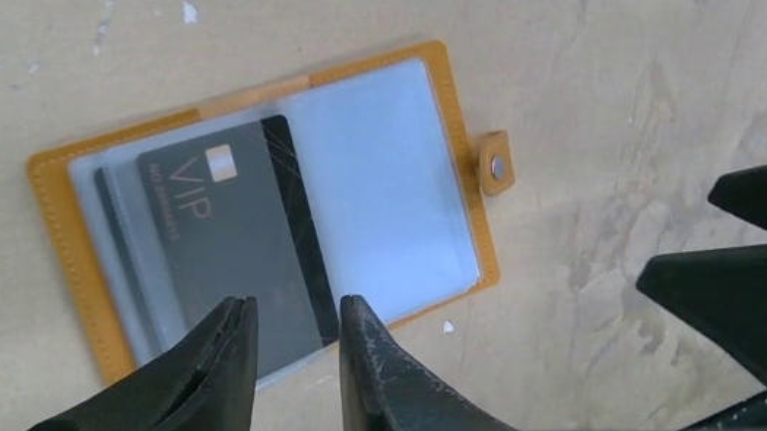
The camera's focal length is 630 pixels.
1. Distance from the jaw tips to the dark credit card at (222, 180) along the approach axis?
63 millimetres
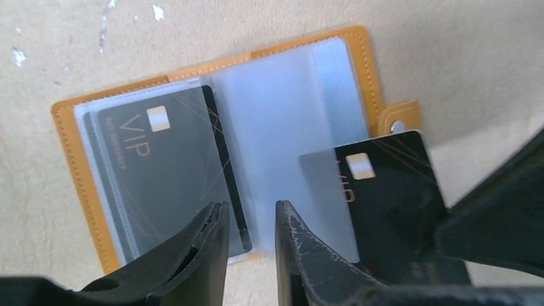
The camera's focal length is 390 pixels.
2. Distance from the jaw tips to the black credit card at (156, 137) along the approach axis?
44 millimetres
